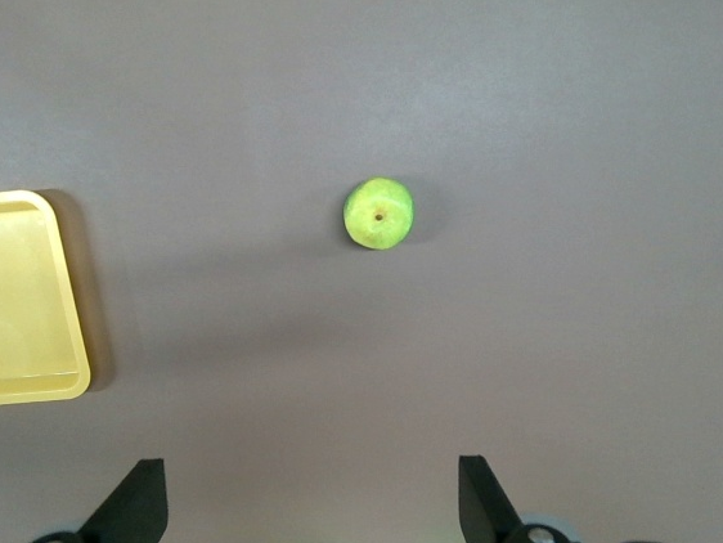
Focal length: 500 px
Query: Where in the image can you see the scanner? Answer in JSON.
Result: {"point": null}
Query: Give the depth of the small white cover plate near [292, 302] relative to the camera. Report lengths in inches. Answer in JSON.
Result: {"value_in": null}
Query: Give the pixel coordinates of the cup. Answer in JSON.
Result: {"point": null}
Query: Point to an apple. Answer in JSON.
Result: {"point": [378, 214]}
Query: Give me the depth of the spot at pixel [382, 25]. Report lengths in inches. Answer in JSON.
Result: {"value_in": 21.7}
